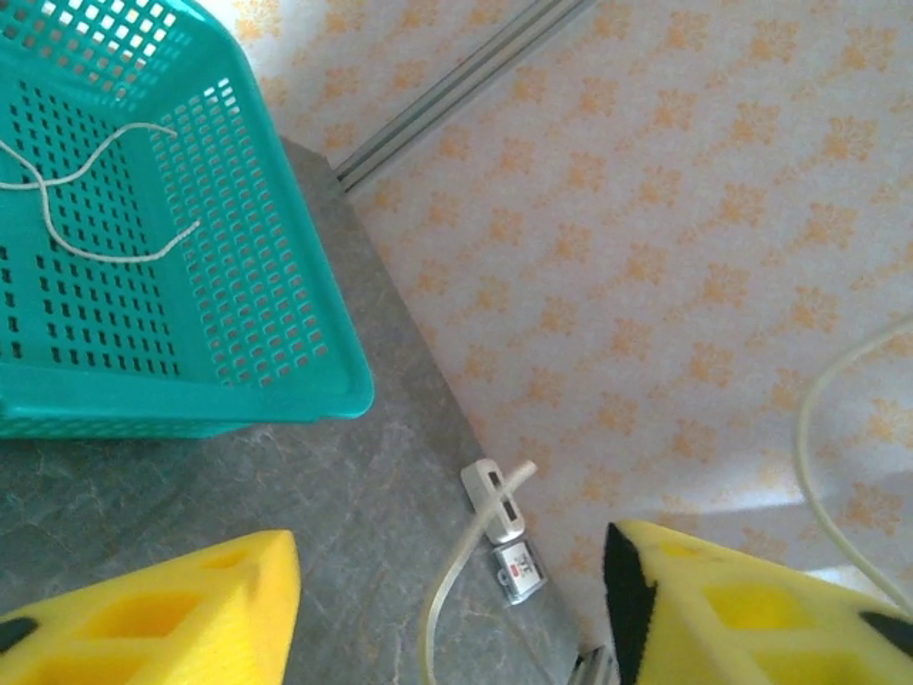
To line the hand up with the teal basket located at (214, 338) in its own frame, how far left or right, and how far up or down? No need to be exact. left 162 mm, down 88 mm
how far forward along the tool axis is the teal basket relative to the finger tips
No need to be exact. about 266 mm
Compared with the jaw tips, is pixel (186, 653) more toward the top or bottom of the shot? bottom
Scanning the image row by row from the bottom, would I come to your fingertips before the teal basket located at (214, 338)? yes
